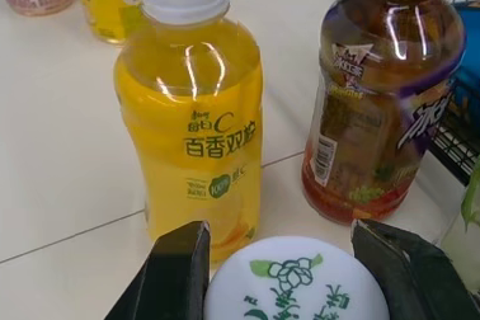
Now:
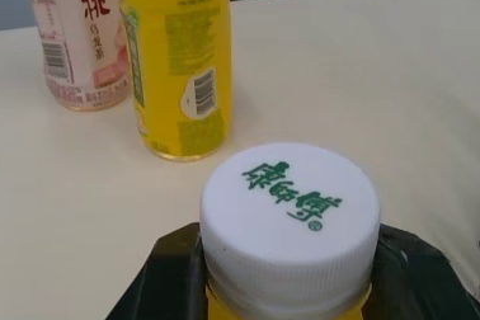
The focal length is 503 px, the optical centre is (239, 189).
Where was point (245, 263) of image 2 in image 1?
out of view
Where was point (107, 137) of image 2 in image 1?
[62, 33]
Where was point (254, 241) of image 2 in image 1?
out of view
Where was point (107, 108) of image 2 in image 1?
[57, 11]
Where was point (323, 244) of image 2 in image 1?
out of view
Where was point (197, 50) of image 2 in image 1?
out of view
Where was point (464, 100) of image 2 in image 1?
out of view
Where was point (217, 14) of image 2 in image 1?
out of view
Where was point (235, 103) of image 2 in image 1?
out of view
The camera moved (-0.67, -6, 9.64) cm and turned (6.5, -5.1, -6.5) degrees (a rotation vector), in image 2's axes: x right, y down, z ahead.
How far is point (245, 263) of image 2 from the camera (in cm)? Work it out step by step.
In image 1: out of view, so can't triangulate
Depth ≈ 7.5 cm
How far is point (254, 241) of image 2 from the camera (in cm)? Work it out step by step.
In image 1: out of view, so can't triangulate
Depth ≈ 7.5 cm
